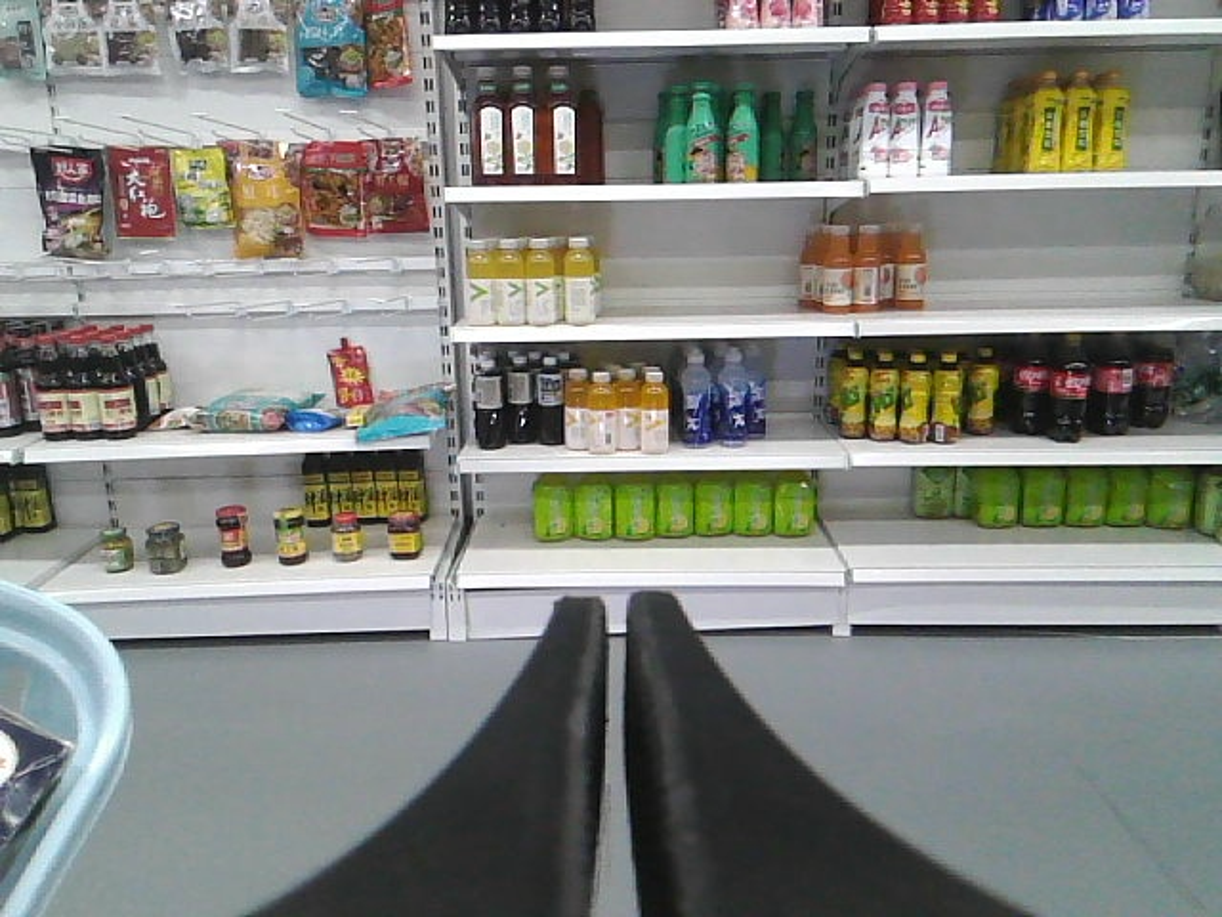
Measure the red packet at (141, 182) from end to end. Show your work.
Real size ≈ 20.4 cm
Opposite edges: (137, 148), (148, 237)
Size in pixels = √((148 - 137)² + (237 - 148)²) = 90 px
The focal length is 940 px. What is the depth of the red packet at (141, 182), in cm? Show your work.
Depth = focal length × real size / size in pixels = 940 × 20.4 / 90 = 213.1 cm
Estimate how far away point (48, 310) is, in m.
2.323
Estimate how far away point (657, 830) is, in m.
0.078
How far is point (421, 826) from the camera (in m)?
0.069
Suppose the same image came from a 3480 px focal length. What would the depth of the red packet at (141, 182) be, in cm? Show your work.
Depth = focal length × real size / size in pixels = 3480 × 20.4 / 90 = 788.8 cm
